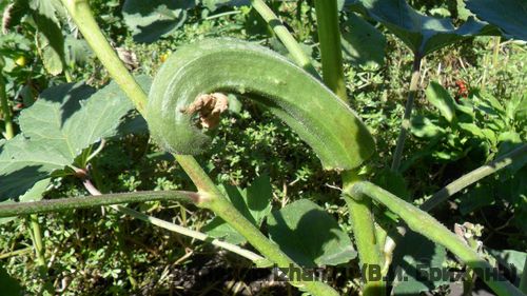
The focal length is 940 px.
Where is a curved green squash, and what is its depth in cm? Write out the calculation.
Position in the image: (255, 85)
Endpoints: (154, 79), (371, 136)
Size in pixels = √((371 - 154)² + (136 - 79)²) = 224 px
True size ≈ 13.5 cm
Distance = focal length · true size / size in pixels = 940 · 13.5 / 224 = 56.7 cm
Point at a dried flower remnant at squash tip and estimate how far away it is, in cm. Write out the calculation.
Position in the image: (208, 109)
Endpoints: (180, 111), (228, 102)
Size in pixels = √((228 - 180)² + (111 - 102)²) = 49 px
True size ≈ 2.8 cm
Distance = focal length · true size / size in pixels = 940 · 2.8 / 49 = 53.7 cm
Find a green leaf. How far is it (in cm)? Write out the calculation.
Position in the image: (310, 235)
Endpoints: (270, 214), (352, 258)
Size in pixels = √((352 - 270)² + (258 - 214)²) = 93 px
True size ≈ 7.5 cm
Distance = focal length · true size / size in pixels = 940 · 7.5 / 93 = 75.8 cm
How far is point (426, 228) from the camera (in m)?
0.54
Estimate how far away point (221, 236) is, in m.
0.78
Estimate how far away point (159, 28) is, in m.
1.01
